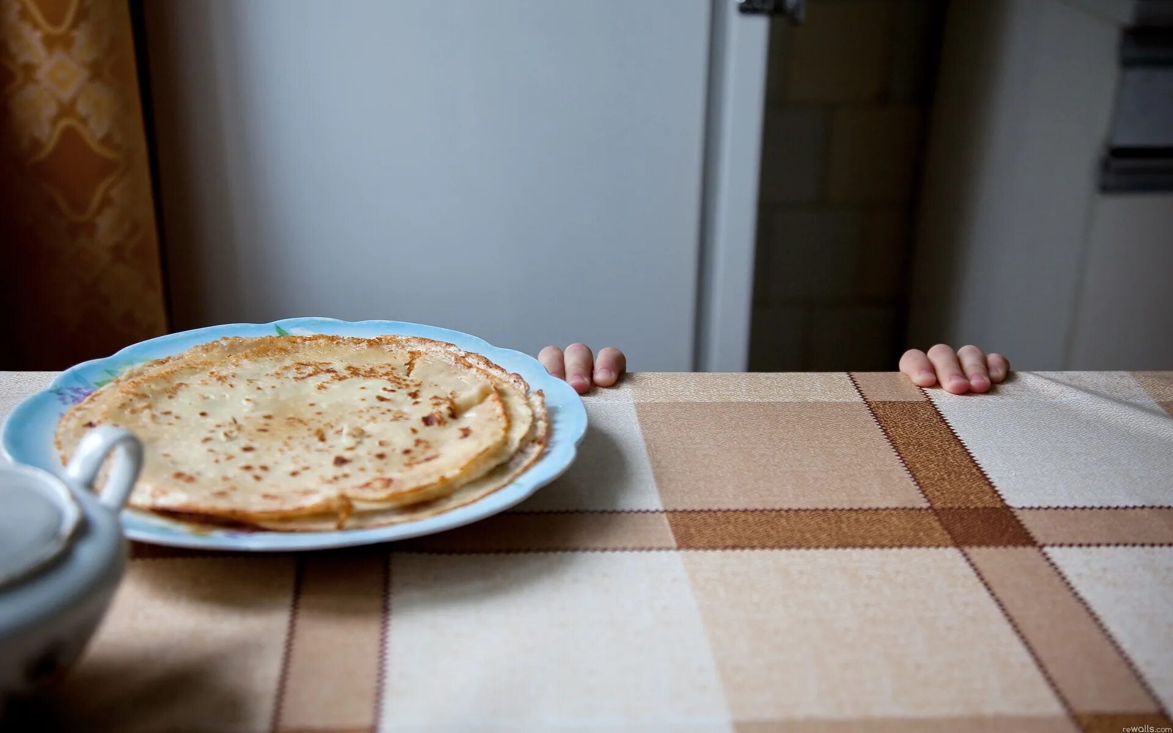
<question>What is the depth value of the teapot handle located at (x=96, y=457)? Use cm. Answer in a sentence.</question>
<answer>The camera sees the teapot handle located at (x=96, y=457) at a depth of 54.8 cm.</answer>
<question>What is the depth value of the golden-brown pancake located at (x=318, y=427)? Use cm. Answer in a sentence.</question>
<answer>The camera sees the golden-brown pancake located at (x=318, y=427) at a depth of 67.1 cm.</answer>
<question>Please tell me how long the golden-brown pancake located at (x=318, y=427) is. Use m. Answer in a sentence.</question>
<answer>Based on the photo, the length of the golden-brown pancake located at (x=318, y=427) is estimated at 0.217 m.</answer>
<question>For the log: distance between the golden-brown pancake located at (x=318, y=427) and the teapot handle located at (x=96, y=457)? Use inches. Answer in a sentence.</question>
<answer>The direct distance between the golden-brown pancake located at (x=318, y=427) and the teapot handle located at (x=96, y=457) works out to 5.4 in.</answer>
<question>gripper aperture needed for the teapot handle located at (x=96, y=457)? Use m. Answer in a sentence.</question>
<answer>The breadth of the teapot handle located at (x=96, y=457) is about 0.028 m.</answer>
